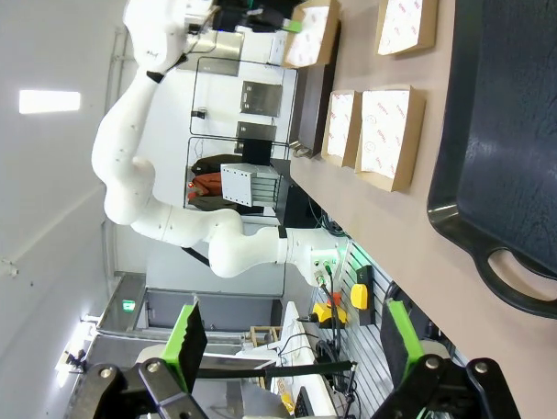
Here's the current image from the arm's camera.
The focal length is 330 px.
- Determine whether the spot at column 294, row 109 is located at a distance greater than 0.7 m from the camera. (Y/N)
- Y
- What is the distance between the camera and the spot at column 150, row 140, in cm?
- about 402.4 cm
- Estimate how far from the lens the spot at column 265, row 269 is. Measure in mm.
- about 4746 mm
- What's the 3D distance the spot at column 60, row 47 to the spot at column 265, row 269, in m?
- about 3.818 m
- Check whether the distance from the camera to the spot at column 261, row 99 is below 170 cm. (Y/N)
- N
